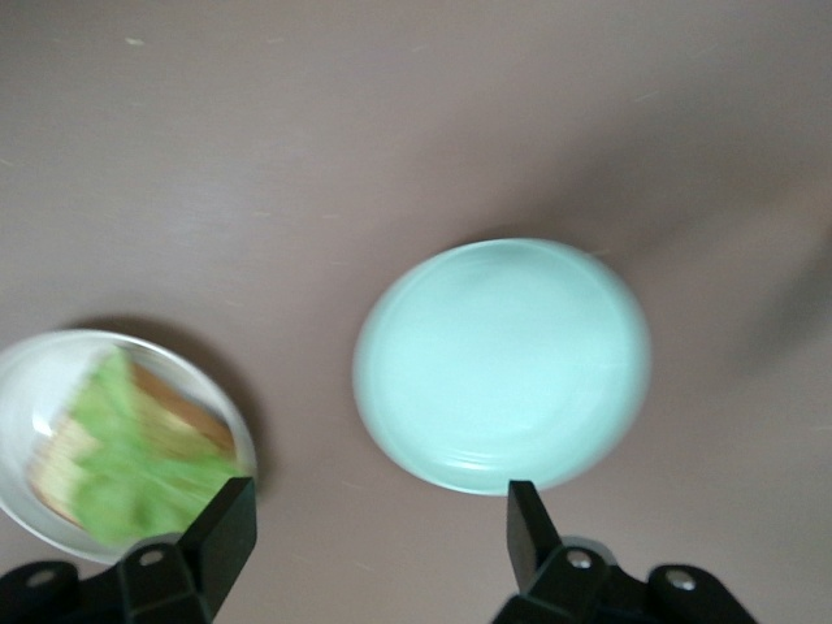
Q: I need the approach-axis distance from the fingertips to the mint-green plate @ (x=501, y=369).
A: Approx. 0.220 meters.
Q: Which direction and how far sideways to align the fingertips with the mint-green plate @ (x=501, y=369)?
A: Right: 0.075 meters.
